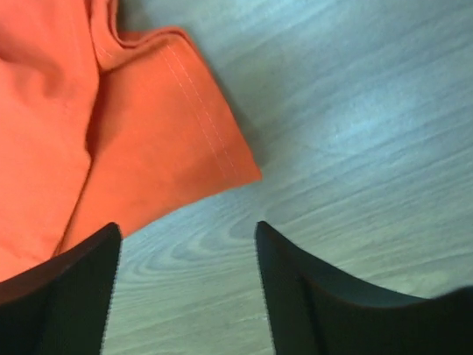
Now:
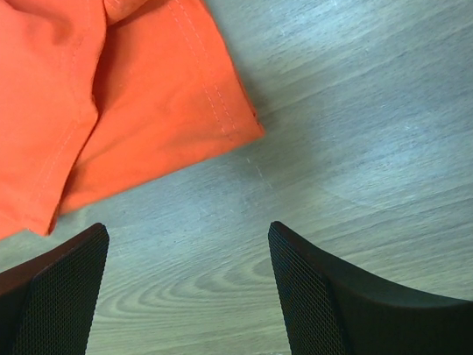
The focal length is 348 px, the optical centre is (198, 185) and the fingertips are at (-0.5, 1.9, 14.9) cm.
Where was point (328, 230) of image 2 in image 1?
[300, 182]
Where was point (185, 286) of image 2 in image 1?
[161, 258]
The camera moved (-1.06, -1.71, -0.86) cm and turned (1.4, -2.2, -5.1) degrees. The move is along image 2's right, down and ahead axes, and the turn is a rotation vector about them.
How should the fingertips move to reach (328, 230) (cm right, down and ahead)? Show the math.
Match in image 1: (300, 182)
Lens distortion: small
Corrected for the turn = (300, 182) rotated by (-1.4, 2.2, 5.1) degrees = (314, 200)
Parallax in y = 200 - 230 = -30 px
Pixels from centre = 200 - 185 = 15 px
Depth = (focal length * move down - pixels from centre * move ahead) / parallax = (348 * (-1.71) - 15 * (-0.86)) / (-30) = (-595.08 - (-12.9)) / (-30) = -582.18 / (-30) = 19.4 cm
Right of the camera = (x - centre x) * depth / focal length = (328 - 198) * 19.4 / 348 = 7.2 cm
Down from the camera = (y - centre y) * depth / focal length = (230 - 185) * 19.4 / 348 = 2.5 cm
From the fingertips = (right, down, depth) - fingertips = (7.2, 2.5, 19.4) - (-0.5, 1.9, 14.9) = (7.7, 0.6, 4.5) cm
Between the fingers? no
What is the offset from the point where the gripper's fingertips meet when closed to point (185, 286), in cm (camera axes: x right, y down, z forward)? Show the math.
Match in image 1: (161, 258)
Lens distortion: small
Corrected for the turn = (161, 258) rotated by (-1.4, 2.2, 5.1) degrees = (168, 264)
Parallax in y = 264 - 286 = -22 px
Pixels from centre = 264 - 185 = 79 px
Depth = (focal length * move down - pixels from centre * move ahead) / parallax = (348 * (-1.71) - 79 * (-0.86)) / (-22) = (-595.08 - (-67.94)) / (-22) = -527.14 / (-22) = 24.0 cm
Right of the camera = (x - centre x) * depth / focal length = (185 - 198) * 24.0 / 348 = -0.9 cm
Down from the camera = (y - centre y) * depth / focal length = (286 - 185) * 24.0 / 348 = 7.0 cm
From the fingertips = (right, down, depth) - fingertips = (-0.9, 7.0, 24.0) - (-0.5, 1.9, 14.9) = (-0.4, 5.1, 9.1) cm
Between the fingers? no
